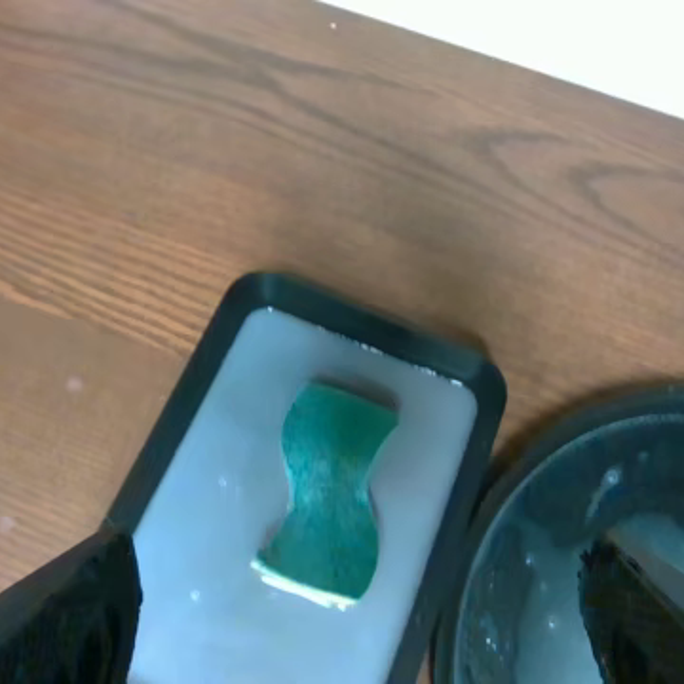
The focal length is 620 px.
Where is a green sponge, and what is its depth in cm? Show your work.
Position in the image: (316, 559)
Edges: (307, 597), (352, 395)
Apparent size = √((352 - 307)² + (597 - 395)²) = 207 px
Real size ≈ 11.8 cm
Depth = focal length · real size / apparent size = 620 · 11.8 / 207 = 35.3 cm
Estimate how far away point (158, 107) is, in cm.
48.9
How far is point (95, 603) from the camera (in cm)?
9.1
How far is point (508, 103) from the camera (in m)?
0.52
